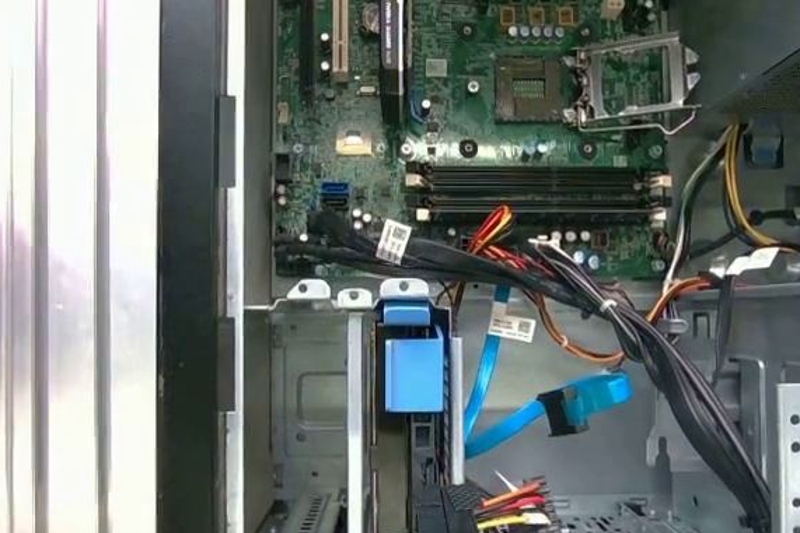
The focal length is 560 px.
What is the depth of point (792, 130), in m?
0.351
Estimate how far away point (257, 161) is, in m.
0.303
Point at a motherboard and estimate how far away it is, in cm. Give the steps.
Location: (436, 77)
Endpoints: (275, 116), (638, 116)
Apparent size = 638 − 275 = 363 px
Physical size ≈ 22.0 cm
Distance = focal length × physical size / apparent size = 560 × 22.0 / 363 = 33.9 cm
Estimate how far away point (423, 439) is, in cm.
20.4
